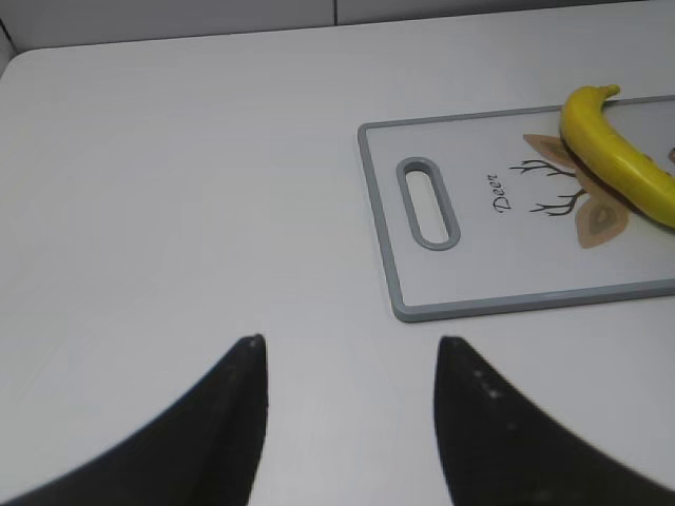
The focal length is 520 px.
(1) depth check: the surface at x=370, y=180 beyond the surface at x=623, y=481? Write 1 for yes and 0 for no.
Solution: 1
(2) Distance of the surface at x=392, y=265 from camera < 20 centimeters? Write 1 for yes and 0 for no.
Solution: 0
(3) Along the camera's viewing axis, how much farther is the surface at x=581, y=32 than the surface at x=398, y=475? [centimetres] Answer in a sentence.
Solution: The surface at x=581, y=32 sits 31.6 centimeters further back.
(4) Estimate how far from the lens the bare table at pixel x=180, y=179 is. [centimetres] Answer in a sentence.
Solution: The bare table at pixel x=180, y=179 sits about 48.4 centimeters away.
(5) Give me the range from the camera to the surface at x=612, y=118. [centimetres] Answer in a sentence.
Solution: I'd estimate 52.0 centimeters.
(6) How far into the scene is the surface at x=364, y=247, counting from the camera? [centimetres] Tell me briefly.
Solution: Maybe 42.9 centimeters.
